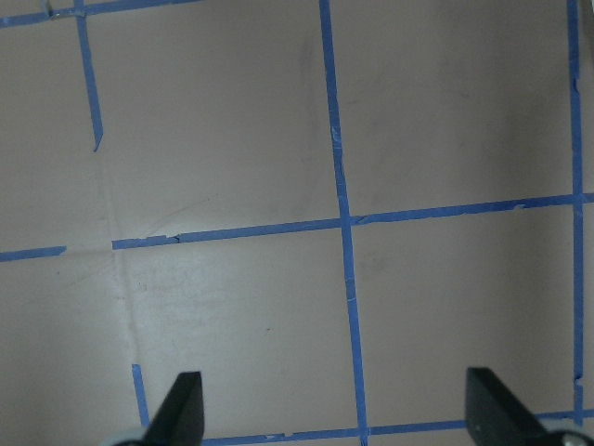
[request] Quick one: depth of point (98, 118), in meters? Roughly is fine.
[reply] 0.44 m or so.
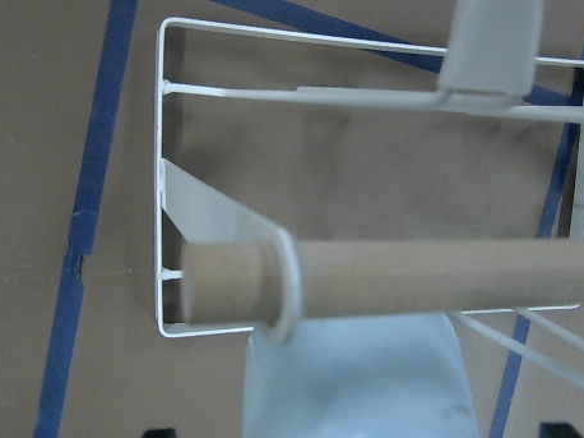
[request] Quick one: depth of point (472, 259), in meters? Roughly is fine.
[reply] 0.10 m or so.
